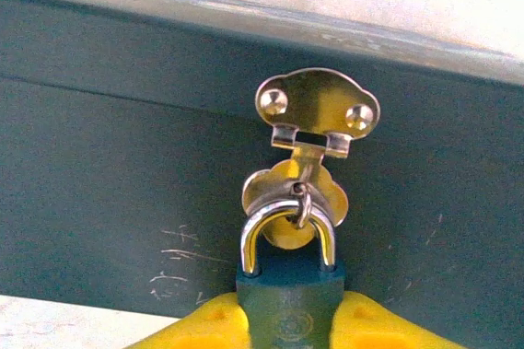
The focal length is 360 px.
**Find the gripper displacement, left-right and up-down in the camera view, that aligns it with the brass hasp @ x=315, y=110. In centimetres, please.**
0.5 cm to the right and 5.1 cm up in the gripper's own frame.

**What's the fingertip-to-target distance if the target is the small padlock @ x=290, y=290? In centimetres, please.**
Estimated at 1.2 cm.

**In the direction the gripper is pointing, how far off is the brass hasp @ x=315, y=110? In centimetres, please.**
About 0.9 cm, forward only.

